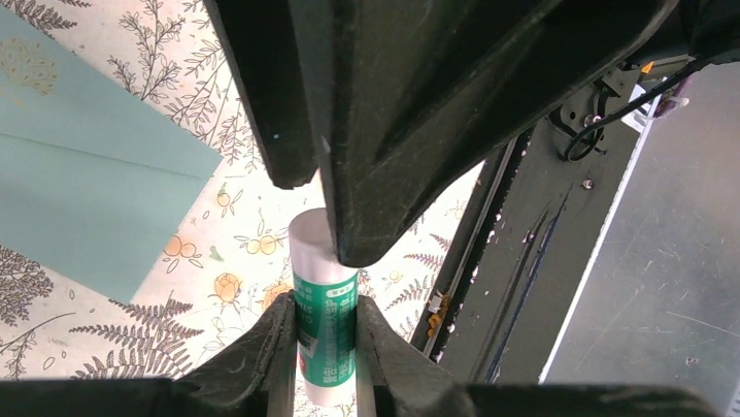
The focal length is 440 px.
Of the envelope and the glue stick, the shallower in depth is the glue stick.
In reality, the glue stick is 0.7 inches wide.
The straight-line distance between the envelope at (37, 156) and the glue stick at (326, 281) is 8.3 inches.
